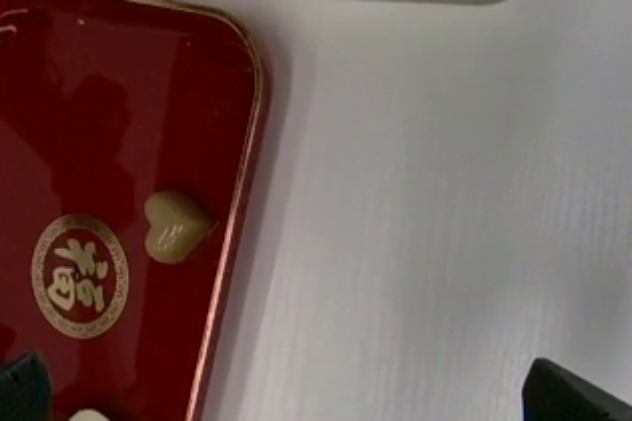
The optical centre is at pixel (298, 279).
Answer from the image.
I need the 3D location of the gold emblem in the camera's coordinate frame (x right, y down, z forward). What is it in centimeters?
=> (-9.7, -0.9, 34.8)
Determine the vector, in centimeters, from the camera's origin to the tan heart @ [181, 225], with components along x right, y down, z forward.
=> (-4.6, -2.2, 31.2)
